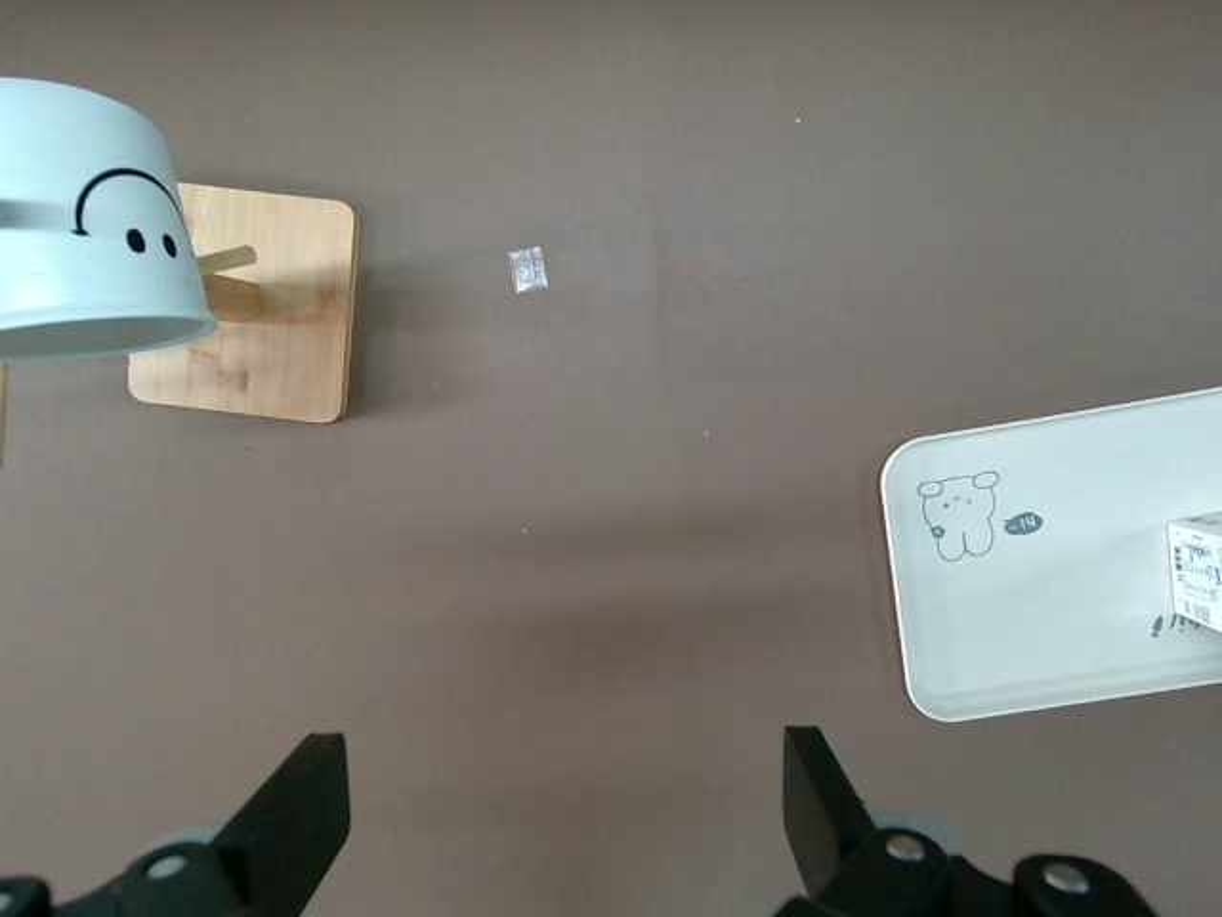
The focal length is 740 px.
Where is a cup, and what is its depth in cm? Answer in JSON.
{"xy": [84, 249], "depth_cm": 26.2}
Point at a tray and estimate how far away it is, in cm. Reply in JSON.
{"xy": [1041, 612], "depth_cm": 54.7}
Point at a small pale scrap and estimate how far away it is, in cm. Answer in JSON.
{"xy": [529, 270], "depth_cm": 53.1}
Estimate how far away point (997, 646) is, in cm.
55.1
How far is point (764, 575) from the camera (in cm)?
55.2
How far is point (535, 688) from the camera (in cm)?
56.8
